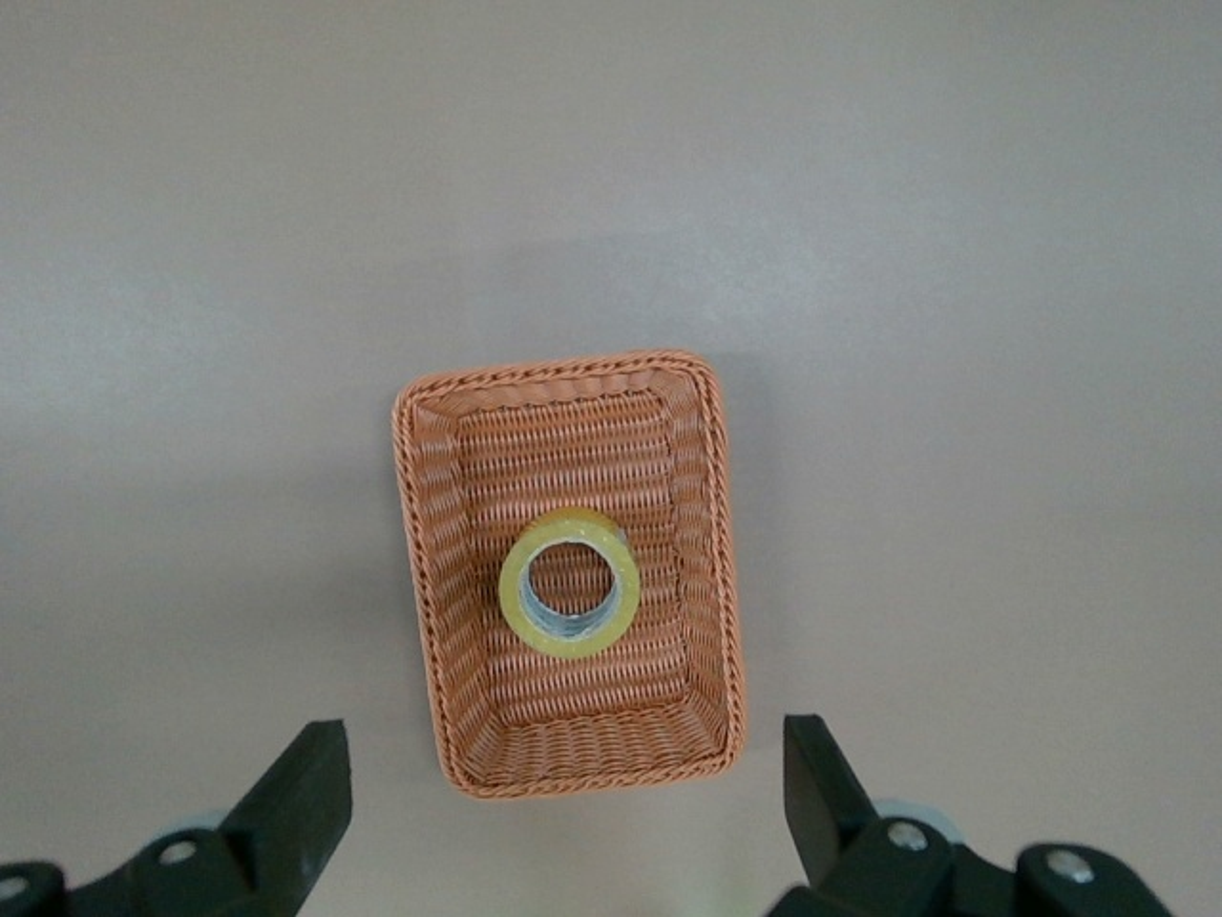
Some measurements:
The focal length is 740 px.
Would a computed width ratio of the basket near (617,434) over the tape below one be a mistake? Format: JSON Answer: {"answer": "yes"}
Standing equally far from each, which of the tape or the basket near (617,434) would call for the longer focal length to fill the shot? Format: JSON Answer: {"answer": "the tape"}
